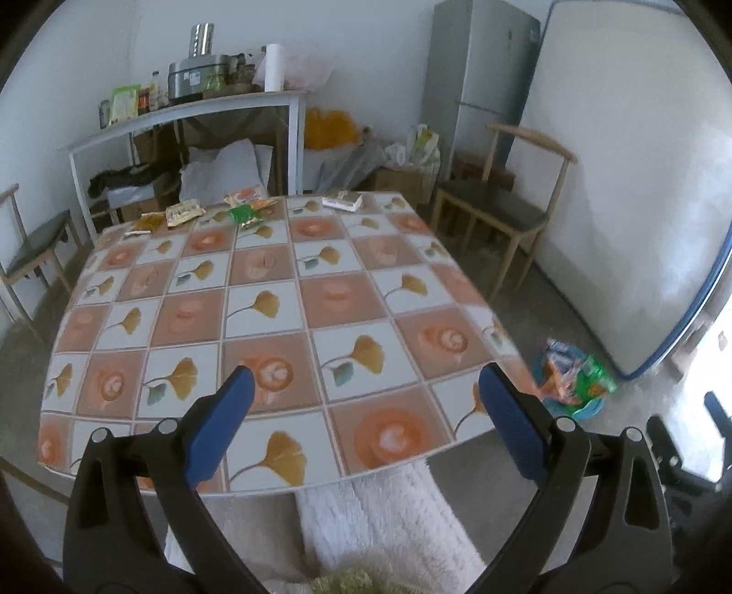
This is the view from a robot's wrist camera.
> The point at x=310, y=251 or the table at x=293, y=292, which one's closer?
table at x=293, y=292
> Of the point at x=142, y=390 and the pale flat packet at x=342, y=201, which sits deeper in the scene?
pale flat packet at x=342, y=201
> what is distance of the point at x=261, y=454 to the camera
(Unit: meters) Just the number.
0.194
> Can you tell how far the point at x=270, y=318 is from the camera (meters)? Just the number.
0.319
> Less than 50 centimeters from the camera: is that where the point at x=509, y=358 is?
yes
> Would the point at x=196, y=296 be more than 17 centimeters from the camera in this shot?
yes
